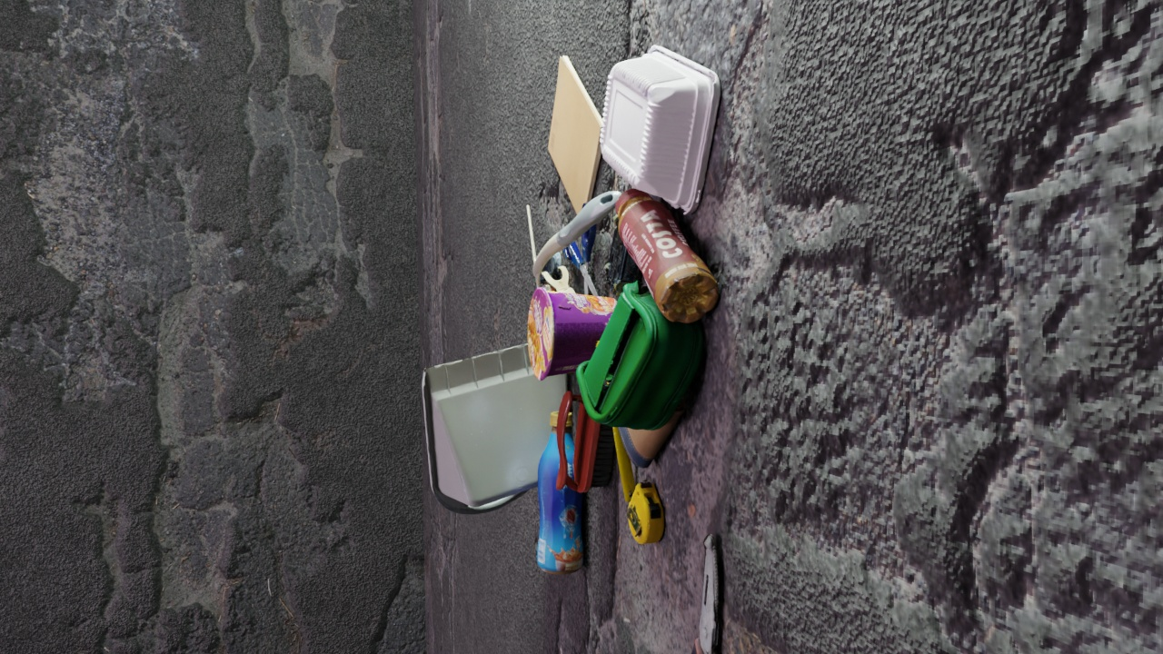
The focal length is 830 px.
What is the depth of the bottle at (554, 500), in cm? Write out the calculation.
Edges: (569, 412), (569, 572)
Real size ≈ 22.1 cm
Size in the image = 572 - 412 = 160 px
Depth = focal length × real size / size in the image = 830 × 22.1 / 160 = 114.6 cm
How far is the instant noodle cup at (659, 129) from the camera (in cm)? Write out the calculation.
Edges: (669, 49), (643, 191)
Real size ≈ 14.4 cm
Size in the image = √((669 - 643)² + (191 - 49)²) = 144 px
Depth = focal length × real size / size in the image = 830 × 14.4 / 144 = 83.0 cm
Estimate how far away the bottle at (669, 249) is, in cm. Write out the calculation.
Edges: (621, 194), (702, 318)
Real size ≈ 14.4 cm
Size in the image = √((702 - 621)² + (318 - 194)²) = 148 px
Depth = focal length × real size / size in the image = 830 × 14.4 / 148 = 80.8 cm
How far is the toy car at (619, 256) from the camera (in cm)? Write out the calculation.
Edges: (611, 217), (638, 281)
Real size ≈ 7.8 cm
Size in the image = √((638 - 611)² + (281 - 217)²) = 69 px
Depth = focal length × real size / size in the image = 830 × 7.8 / 69 = 93.8 cm
